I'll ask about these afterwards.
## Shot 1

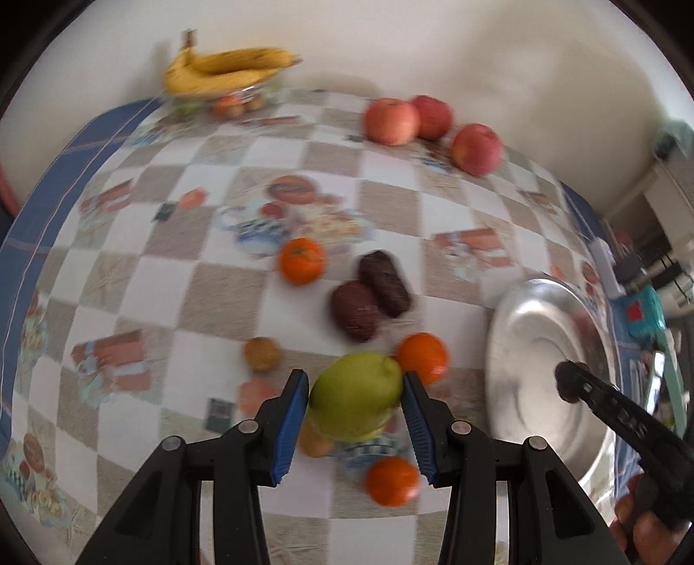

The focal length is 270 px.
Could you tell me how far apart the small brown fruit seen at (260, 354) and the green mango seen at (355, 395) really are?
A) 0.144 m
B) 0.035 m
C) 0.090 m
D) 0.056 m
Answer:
C) 0.090 m
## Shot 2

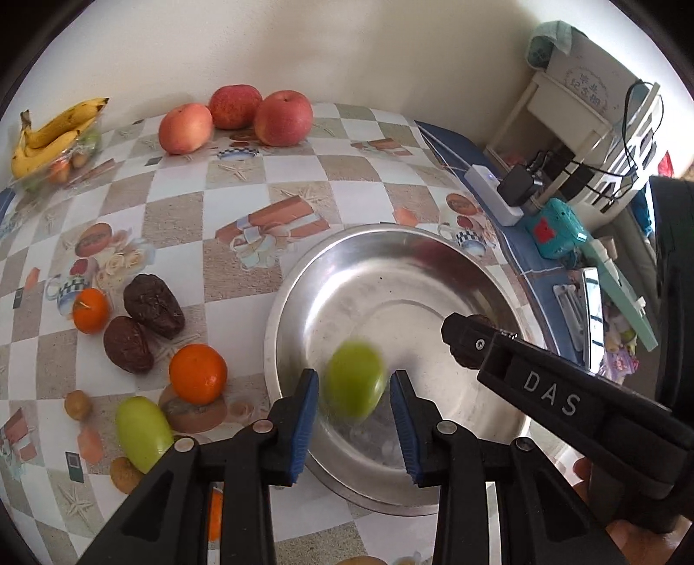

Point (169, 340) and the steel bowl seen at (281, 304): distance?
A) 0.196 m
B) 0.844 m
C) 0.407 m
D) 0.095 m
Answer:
D) 0.095 m
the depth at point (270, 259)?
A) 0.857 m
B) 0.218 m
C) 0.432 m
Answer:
B) 0.218 m
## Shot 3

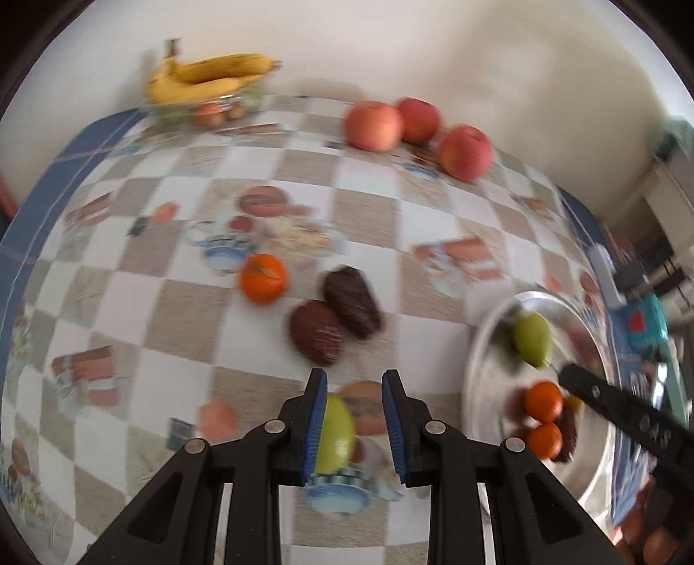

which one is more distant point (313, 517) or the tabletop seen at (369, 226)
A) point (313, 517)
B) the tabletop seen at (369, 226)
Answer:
B) the tabletop seen at (369, 226)
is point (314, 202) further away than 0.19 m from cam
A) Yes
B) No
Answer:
A) Yes
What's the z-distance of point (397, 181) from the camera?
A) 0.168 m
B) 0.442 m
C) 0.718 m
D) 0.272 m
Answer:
D) 0.272 m
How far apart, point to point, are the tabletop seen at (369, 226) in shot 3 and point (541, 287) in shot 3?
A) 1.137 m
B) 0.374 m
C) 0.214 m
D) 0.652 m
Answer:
C) 0.214 m
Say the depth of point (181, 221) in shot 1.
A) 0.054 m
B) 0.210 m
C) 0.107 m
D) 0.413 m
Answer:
B) 0.210 m
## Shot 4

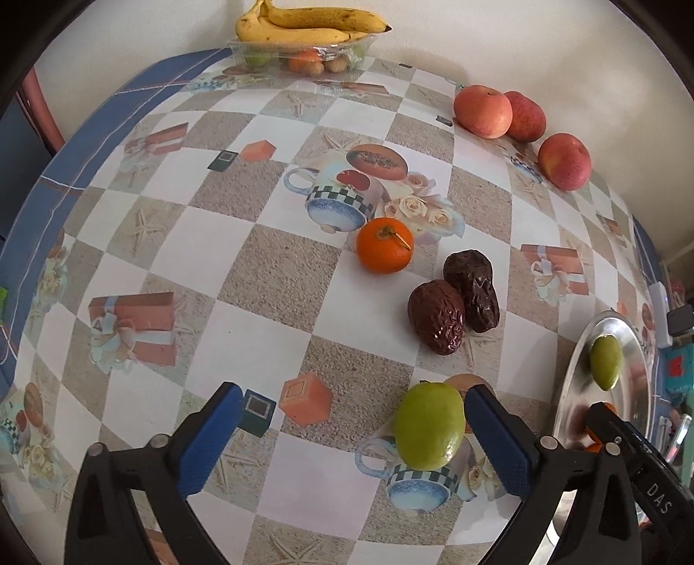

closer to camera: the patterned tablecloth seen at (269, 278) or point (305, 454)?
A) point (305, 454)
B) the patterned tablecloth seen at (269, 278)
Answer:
A) point (305, 454)
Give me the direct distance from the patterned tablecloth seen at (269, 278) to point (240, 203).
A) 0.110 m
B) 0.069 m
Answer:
B) 0.069 m
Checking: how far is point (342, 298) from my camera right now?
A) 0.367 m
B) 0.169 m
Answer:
B) 0.169 m
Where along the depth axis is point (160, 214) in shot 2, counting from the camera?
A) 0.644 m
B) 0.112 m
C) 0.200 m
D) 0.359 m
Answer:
C) 0.200 m
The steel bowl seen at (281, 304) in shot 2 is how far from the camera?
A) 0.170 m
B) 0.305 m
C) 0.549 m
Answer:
A) 0.170 m
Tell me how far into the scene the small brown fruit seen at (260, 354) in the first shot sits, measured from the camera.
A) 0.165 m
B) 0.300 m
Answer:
A) 0.165 m
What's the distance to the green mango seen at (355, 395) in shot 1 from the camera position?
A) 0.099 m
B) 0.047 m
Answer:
A) 0.099 m
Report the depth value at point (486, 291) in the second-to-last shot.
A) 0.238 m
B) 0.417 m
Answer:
A) 0.238 m
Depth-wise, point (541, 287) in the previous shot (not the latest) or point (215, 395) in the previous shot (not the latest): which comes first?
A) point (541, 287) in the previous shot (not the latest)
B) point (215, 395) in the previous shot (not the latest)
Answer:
B) point (215, 395) in the previous shot (not the latest)
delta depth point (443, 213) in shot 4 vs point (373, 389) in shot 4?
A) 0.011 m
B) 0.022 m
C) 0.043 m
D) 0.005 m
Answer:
C) 0.043 m
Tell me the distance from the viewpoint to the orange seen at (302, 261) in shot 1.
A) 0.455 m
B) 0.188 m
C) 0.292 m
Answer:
B) 0.188 m
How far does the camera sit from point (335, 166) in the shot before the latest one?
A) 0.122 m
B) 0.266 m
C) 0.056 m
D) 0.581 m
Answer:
B) 0.266 m
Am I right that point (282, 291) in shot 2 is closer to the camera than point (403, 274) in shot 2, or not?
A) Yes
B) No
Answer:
A) Yes
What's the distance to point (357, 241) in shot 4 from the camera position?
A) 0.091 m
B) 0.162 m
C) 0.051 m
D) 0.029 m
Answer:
B) 0.162 m
